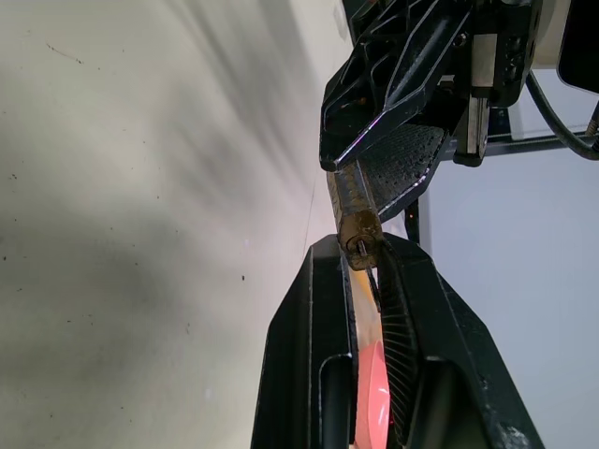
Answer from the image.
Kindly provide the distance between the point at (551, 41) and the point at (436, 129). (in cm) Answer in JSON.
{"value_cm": 4.2}
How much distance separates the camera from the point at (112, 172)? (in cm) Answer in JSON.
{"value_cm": 12.0}
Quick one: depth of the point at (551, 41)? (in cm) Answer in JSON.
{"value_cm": 11.5}
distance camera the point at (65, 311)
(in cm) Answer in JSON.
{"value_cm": 10.0}
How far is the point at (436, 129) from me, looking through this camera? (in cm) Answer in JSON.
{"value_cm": 13.6}
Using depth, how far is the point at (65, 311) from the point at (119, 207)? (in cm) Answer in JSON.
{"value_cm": 3.6}
